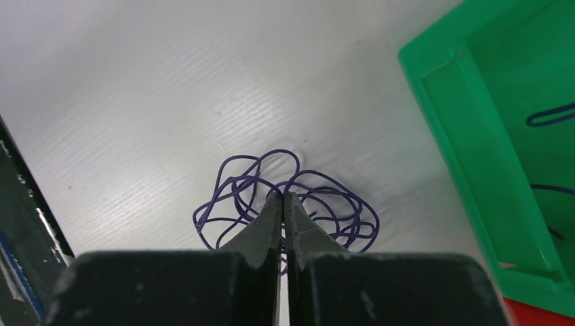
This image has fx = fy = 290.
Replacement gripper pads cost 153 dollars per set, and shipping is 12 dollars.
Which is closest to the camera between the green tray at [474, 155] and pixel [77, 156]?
green tray at [474, 155]

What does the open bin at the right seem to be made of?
Plastic, by the look of it

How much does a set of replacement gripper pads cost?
153 dollars

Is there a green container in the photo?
Yes, there is a green container on the right side.

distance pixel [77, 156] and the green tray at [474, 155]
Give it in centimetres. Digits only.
27.1

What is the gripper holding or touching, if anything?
The gripper's fingers appear to be at a tangle of thin, dark purple cord.

